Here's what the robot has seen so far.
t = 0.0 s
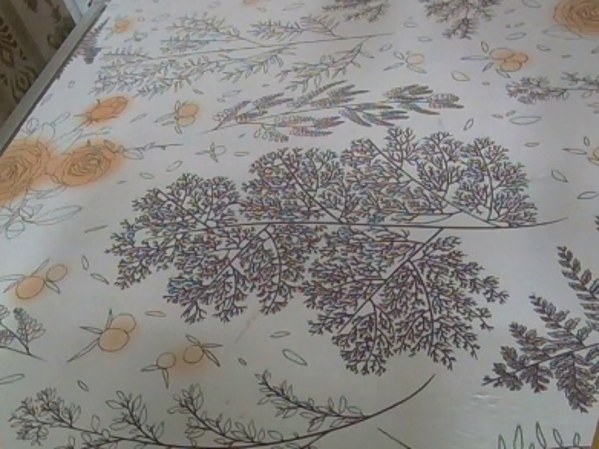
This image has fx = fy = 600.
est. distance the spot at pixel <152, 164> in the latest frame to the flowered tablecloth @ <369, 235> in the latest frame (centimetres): 10.5
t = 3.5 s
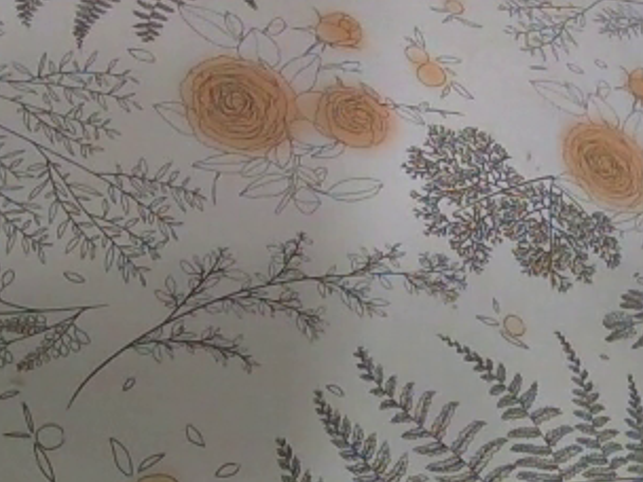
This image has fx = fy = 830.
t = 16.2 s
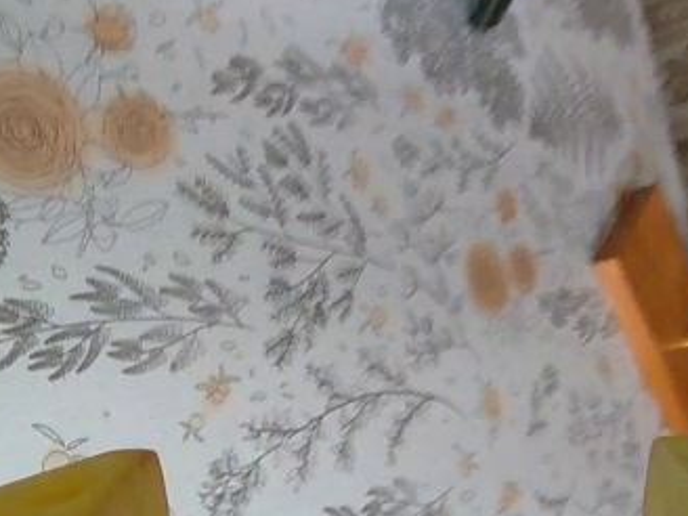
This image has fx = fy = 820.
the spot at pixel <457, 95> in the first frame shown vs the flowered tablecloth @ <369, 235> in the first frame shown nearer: flowered tablecloth @ <369, 235> in the first frame shown
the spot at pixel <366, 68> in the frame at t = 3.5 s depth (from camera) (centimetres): 30.3
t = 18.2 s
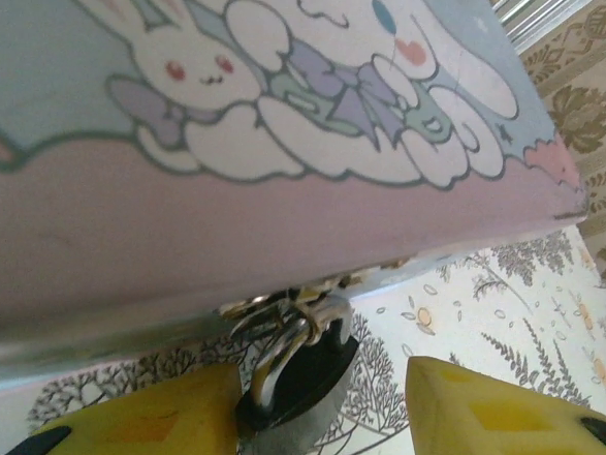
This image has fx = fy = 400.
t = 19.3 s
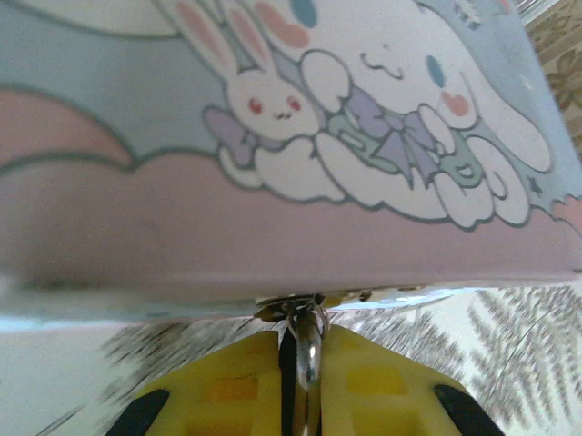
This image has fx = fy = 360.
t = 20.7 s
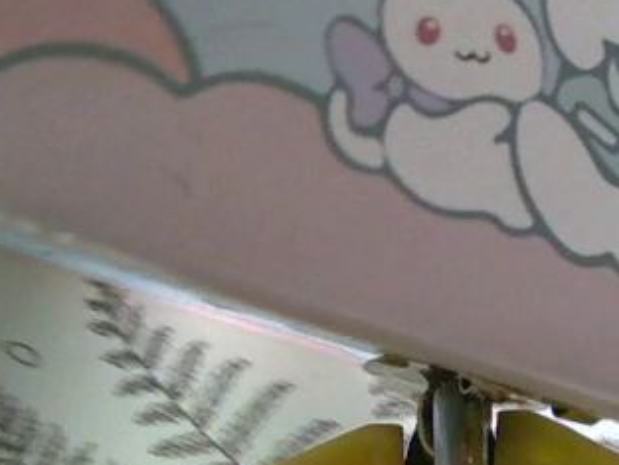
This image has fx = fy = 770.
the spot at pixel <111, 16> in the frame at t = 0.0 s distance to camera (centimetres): 36.1
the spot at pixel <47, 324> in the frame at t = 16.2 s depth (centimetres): 26.0
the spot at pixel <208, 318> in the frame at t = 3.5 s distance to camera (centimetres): 23.7
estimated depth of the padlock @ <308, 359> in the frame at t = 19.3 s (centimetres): 6.9
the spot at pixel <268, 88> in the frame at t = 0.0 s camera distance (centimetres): 27.9
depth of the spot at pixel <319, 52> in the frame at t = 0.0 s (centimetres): 29.1
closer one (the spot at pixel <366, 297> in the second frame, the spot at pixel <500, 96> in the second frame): spot at pixel <366, 297> in the second frame
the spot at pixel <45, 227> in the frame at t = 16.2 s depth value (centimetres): 26.5
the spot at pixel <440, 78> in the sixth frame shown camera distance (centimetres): 5.6
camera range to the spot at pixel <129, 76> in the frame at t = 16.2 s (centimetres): 29.8
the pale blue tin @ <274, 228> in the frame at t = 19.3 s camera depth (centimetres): 5.2
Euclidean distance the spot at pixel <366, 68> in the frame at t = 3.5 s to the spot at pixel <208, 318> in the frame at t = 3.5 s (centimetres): 11.9
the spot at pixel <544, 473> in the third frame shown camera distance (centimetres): 45.0
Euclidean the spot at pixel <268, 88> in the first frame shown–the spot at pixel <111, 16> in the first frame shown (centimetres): 14.5
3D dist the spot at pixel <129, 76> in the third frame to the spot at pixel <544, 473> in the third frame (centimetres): 30.3
